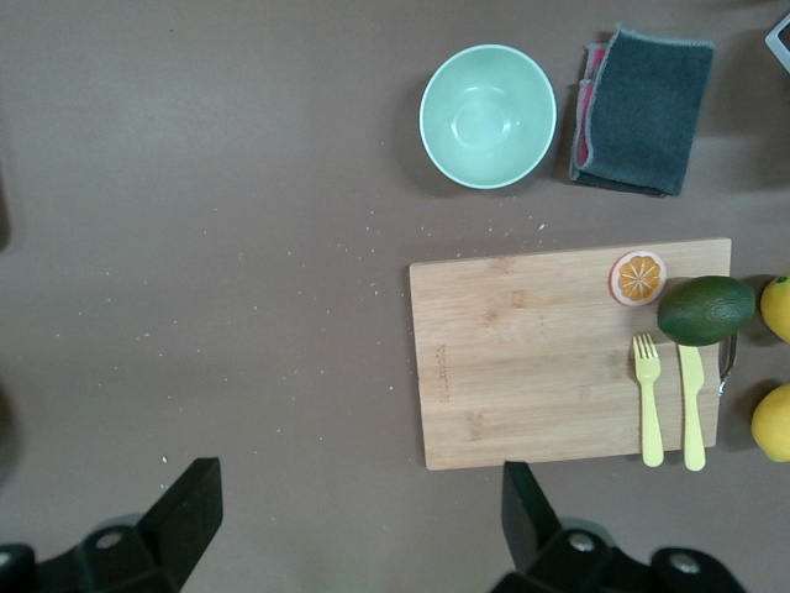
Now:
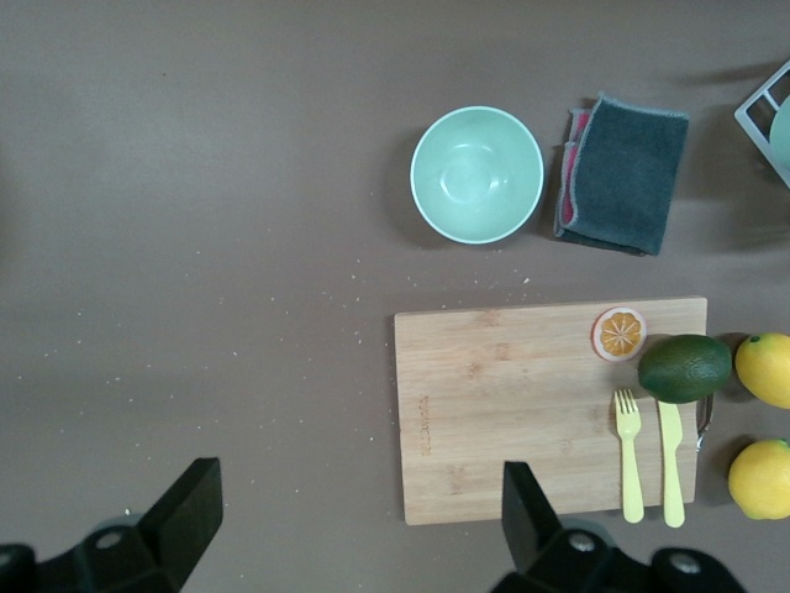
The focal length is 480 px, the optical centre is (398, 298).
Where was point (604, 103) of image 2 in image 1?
[621, 35]
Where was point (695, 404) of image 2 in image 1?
[717, 348]
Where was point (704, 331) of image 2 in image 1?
[727, 273]
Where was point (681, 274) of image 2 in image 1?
[704, 215]
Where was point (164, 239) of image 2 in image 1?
[182, 197]
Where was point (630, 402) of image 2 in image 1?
[649, 347]
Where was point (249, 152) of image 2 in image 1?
[260, 106]
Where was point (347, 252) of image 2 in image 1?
[360, 204]
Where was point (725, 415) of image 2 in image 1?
[749, 360]
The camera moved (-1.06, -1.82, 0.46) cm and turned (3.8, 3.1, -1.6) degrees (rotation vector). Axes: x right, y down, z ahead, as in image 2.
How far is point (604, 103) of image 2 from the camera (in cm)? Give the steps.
In image 1: (621, 35)
Lens distortion: small
With the camera's turn undone = (621, 35) rotated by (-3.8, -3.1, 1.6) degrees = (590, 86)
Shift in y = 86 − 103 = -17 px
Pixels from centre = 86 − 298 = -212 px
Depth = (focal length × move down − pixels from centre × move ahead) / shift = (480 × (-1.82) − (-212) × 0.46) / (-17) = (-873.6 − (-97.52)) / (-17) = -776.08 / (-17) = 45.7 cm
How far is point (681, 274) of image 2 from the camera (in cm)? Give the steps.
In image 1: (704, 215)
Lens distortion: small
With the camera's turn undone = (704, 215) rotated by (-3.8, -3.1, 1.6) degrees = (668, 257)
Shift in y = 257 − 274 = -17 px
Pixels from centre = 257 − 298 = -41 px
Depth = (focal length × move down − pixels from centre × move ahead) / shift = (480 × (-1.82) − (-41) × 0.46) / (-17) = (-873.6 − (-18.86)) / (-17) = -854.74 / (-17) = 50.3 cm
